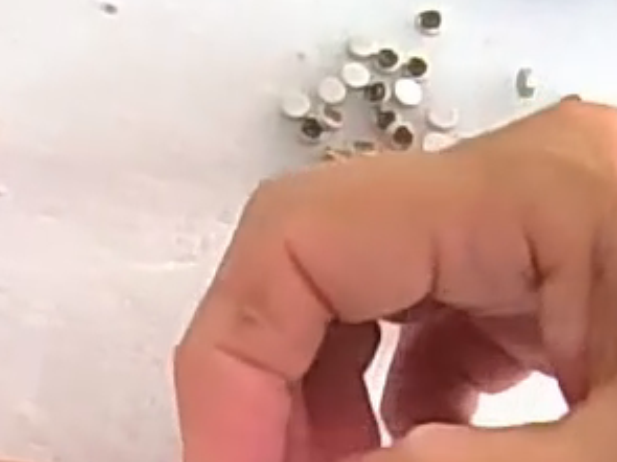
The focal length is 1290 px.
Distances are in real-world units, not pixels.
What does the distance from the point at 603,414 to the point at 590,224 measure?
2.5 centimetres

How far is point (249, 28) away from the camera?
31.2cm

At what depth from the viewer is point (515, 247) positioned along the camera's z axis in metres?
0.177

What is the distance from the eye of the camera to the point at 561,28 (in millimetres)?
315

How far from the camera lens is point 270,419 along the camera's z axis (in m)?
0.191

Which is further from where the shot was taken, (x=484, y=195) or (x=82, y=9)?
(x=82, y=9)

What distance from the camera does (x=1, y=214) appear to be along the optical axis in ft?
0.951

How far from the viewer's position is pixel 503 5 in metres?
0.318

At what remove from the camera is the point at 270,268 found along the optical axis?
0.603 feet

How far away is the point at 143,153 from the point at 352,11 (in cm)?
6.3

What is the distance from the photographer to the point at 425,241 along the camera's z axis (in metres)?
0.179

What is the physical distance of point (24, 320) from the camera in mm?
282

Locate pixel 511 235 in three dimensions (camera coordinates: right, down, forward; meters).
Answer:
(0.027, 0.000, 0.177)

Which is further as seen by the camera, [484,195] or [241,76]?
[241,76]

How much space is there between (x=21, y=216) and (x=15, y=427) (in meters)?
0.048

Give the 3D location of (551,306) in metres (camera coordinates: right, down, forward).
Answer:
(0.033, 0.010, 0.179)

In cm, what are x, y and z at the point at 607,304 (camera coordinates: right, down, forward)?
(3.9, 0.9, 17.4)

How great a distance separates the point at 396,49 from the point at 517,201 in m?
0.140

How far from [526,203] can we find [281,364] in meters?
0.042

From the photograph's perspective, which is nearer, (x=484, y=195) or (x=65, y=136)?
(x=484, y=195)
